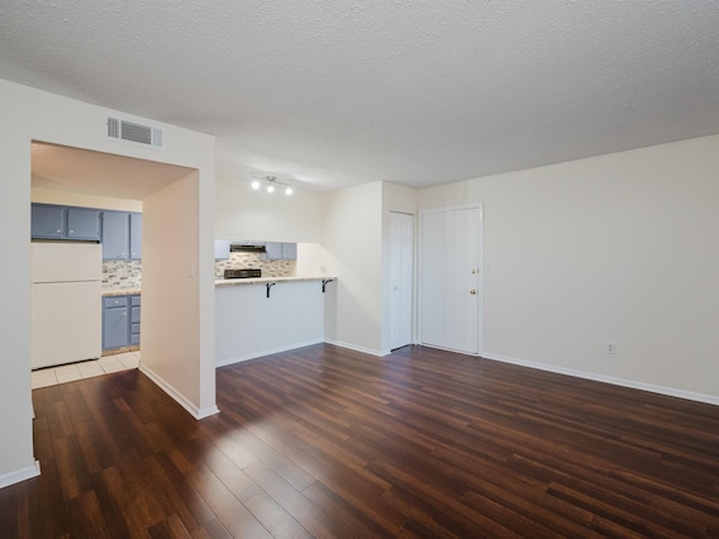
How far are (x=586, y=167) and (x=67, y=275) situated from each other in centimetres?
643

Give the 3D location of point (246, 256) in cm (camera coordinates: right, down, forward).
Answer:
(-212, -25, 654)

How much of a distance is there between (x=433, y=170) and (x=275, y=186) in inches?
89.5

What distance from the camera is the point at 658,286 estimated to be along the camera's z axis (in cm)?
324

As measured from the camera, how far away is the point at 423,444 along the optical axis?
2.46 meters

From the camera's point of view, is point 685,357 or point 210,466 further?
point 685,357

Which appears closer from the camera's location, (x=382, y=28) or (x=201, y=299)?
(x=382, y=28)

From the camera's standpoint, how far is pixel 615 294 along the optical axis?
137 inches

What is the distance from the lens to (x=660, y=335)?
3234mm

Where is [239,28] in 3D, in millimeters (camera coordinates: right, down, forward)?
(-579, -1174, 1687)

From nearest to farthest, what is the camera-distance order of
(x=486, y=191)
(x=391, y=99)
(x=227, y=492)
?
(x=227, y=492) < (x=391, y=99) < (x=486, y=191)

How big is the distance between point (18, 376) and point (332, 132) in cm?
278

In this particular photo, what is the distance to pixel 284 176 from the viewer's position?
181 inches

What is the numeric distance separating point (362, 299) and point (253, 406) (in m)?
2.28

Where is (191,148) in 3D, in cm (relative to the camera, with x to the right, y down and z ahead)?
(-142, -103, 296)

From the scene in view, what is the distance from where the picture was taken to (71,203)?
15.7 feet

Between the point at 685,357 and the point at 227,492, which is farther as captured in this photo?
the point at 685,357

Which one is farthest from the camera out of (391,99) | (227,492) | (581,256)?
(581,256)

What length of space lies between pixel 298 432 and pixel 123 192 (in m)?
3.23

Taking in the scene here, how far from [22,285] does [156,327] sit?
1805 mm

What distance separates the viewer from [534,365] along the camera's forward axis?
4.09 m

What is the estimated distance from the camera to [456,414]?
9.61ft

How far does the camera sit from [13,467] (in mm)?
2199
